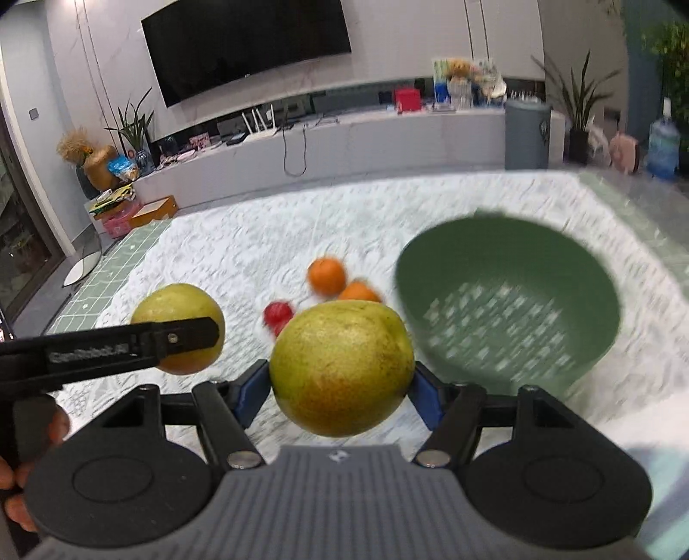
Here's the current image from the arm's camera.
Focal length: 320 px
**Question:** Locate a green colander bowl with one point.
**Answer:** (508, 302)

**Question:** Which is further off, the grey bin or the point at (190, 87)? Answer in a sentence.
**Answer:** In this photo, of the grey bin and the point at (190, 87), the more distant one is the point at (190, 87).

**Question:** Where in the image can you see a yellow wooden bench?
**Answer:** I'd need a view that shows the yellow wooden bench, and this one doesn't.

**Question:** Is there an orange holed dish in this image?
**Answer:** no

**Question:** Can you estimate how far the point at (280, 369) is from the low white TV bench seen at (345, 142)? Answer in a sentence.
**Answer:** The vector from the low white TV bench seen at (345, 142) to the point at (280, 369) has a length of 1.74 metres.

